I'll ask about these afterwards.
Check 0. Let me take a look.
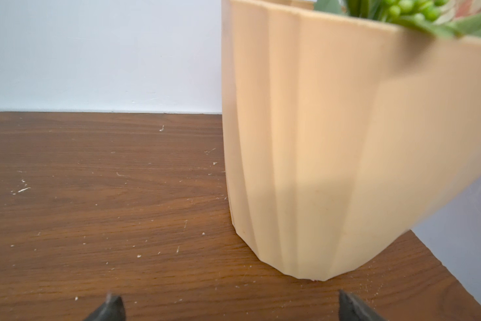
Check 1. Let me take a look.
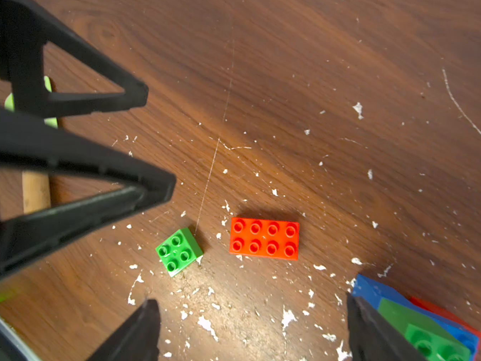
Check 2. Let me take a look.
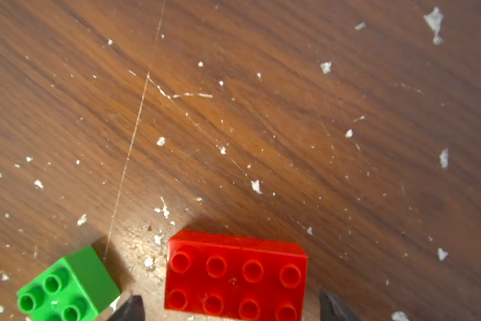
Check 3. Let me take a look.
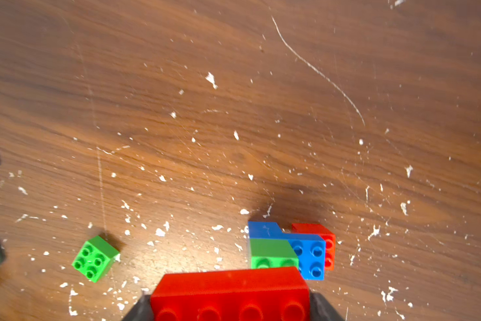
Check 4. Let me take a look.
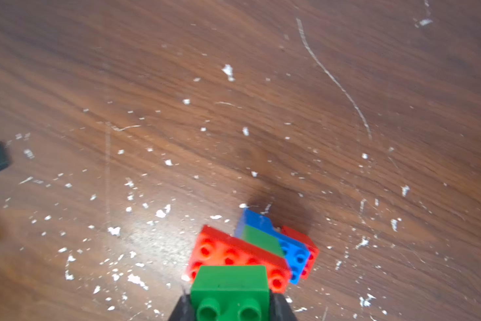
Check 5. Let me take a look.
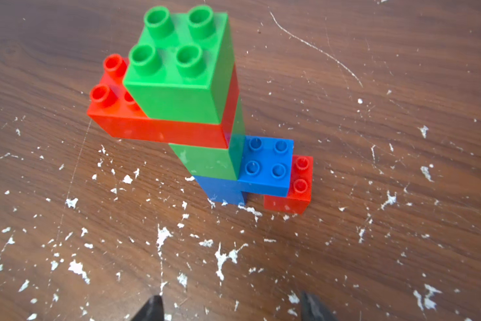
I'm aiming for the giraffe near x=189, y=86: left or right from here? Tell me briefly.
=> Left, that's it.
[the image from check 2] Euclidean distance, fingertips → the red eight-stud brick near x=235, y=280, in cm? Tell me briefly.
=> Approximately 1.2 cm.
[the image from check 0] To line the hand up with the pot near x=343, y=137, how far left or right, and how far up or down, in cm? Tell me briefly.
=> Move the gripper 5.0 cm right and 6.2 cm up.
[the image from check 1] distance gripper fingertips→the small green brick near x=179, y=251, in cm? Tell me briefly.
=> Distance is 15.4 cm.
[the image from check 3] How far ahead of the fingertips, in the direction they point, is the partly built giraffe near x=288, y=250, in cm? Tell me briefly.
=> Roughly 5.9 cm.
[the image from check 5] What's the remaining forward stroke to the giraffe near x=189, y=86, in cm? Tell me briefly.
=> About 1.5 cm along the axis.
